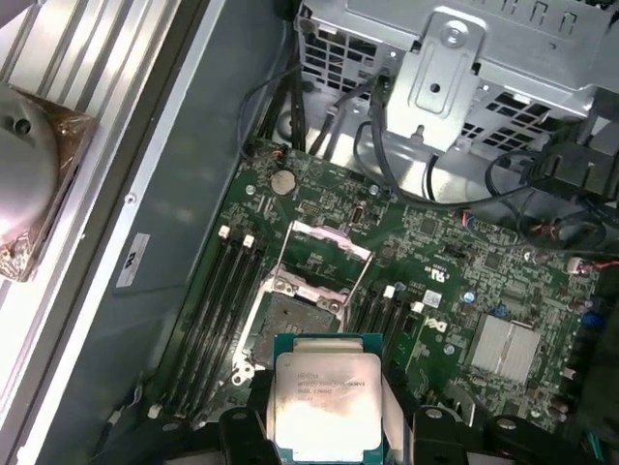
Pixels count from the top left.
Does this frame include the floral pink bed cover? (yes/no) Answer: No
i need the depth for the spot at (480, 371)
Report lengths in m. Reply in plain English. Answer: It's 0.300 m away.
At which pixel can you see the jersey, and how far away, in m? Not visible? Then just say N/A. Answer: N/A
